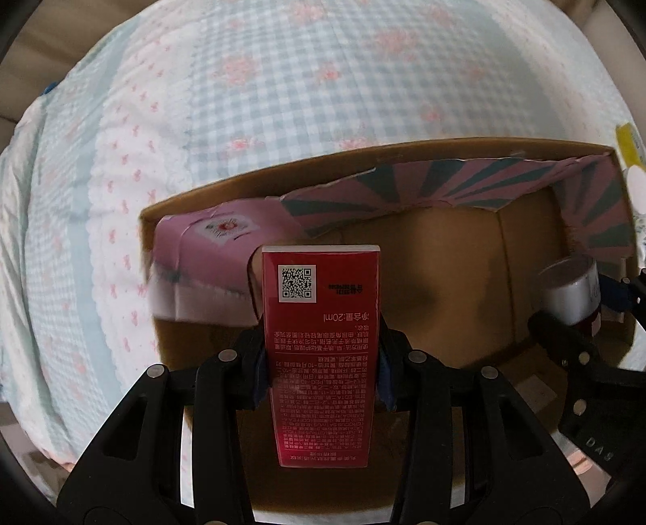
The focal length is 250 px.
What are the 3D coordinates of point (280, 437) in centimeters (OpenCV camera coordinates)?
(-1.9, 7.8, 8.4)

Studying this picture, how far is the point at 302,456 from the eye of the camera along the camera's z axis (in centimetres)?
8.2

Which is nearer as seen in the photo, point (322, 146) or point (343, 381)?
point (343, 381)

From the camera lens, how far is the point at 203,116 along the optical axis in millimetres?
155

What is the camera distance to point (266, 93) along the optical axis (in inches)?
5.85

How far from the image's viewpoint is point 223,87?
15.2 centimetres

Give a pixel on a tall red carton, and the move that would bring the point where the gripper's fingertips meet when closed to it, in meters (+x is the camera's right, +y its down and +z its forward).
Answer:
[321,347], offset (-0.001, -0.003, -0.049)

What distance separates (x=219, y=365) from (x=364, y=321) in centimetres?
5.0

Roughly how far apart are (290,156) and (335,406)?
13.4 cm

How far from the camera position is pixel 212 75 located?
0.15 m

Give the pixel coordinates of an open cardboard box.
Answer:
[443, 290]

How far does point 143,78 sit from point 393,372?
1.099 feet

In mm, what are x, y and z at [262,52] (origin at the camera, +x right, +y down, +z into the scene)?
(-50, -164, 150)

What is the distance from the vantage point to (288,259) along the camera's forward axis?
0.08 metres

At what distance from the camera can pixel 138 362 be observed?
17.2cm

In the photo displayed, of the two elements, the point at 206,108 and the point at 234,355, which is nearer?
the point at 234,355

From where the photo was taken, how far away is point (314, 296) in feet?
0.27

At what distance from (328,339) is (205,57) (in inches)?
9.82

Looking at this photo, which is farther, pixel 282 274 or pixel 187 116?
pixel 187 116
